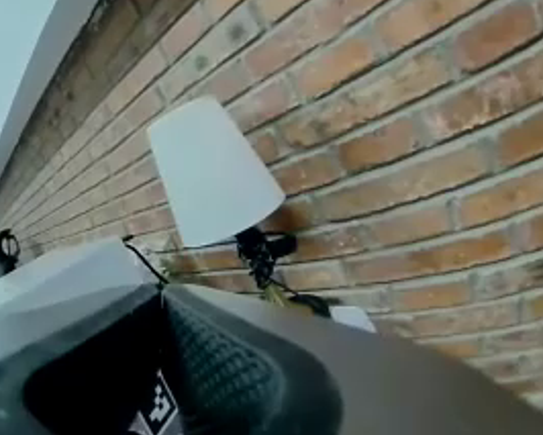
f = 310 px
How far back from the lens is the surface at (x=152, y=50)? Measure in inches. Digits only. 18.9
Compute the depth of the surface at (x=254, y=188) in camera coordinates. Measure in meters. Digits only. 0.389
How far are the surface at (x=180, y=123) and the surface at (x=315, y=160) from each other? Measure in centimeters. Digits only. 20.4
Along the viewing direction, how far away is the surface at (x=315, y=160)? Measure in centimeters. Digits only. 46.0
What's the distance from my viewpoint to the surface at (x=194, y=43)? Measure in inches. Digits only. 17.3
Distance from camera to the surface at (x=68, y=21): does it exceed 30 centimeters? Yep
